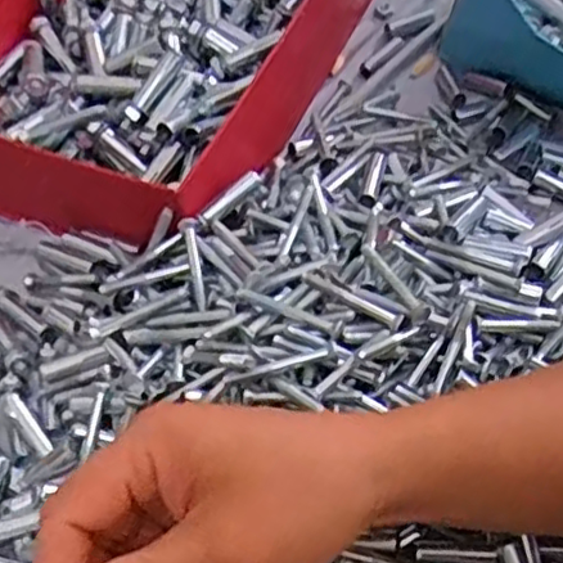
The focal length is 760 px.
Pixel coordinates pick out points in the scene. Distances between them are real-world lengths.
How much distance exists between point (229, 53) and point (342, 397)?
25.7 centimetres

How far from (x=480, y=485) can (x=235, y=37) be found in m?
0.342

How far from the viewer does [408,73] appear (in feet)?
1.867

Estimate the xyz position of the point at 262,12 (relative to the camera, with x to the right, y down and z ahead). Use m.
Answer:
(-0.009, -0.171, 0.540)

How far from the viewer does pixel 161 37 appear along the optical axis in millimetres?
515

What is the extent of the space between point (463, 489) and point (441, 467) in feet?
0.057

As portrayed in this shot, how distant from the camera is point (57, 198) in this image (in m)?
0.488

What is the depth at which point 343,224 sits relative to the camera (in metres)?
0.434

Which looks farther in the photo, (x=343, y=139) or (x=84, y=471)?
(x=343, y=139)

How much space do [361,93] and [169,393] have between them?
0.909 feet

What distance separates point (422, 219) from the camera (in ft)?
1.450

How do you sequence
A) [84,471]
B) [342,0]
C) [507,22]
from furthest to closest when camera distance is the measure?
[342,0]
[507,22]
[84,471]

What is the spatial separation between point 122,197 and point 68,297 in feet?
0.222

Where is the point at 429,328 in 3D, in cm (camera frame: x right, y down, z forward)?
(7.6, 2.4, 38.5)

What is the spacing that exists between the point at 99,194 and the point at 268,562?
270mm

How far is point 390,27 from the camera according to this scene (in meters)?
0.595

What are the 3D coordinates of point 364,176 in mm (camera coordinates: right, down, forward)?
(53, -62, 484)

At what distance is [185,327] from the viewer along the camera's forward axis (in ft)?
1.323

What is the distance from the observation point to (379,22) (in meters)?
0.613

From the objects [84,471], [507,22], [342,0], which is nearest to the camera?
[84,471]

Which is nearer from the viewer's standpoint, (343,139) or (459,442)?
(459,442)

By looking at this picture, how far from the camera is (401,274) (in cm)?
39.4
